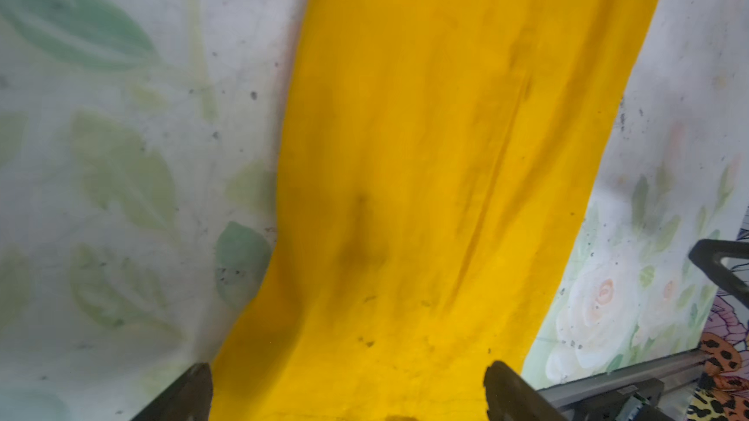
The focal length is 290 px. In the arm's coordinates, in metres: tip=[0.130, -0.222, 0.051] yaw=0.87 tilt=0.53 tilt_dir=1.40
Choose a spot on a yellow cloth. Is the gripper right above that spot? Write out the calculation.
Yellow cloth: at (462, 71)
Going straight down, the gripper lands at: (311, 328)
Error right in the image: about 0.072 m
Error up in the image: about 0.101 m
Image right, in the arm's axes = (cos(yaw), sin(yaw)) = (cos(0.87), sin(0.87)) = (0.645, 0.764)
Image up, in the arm's axes = (-sin(yaw), cos(yaw)) = (-0.764, 0.645)
Move = error right * image right + error up * image up = 0.072 * (0.645, 0.764) + 0.101 * (-0.764, 0.645) = (-0.031, 0.120) m
New position = tip + move = (0.130, -0.222) + (-0.031, 0.120) = (0.099, -0.102) m
Distance to move = sqrt((-0.031)^2 + 0.120^2) = 0.124 m
Lined up (within 0.02 m)? 0.124 >= 0.02, so no
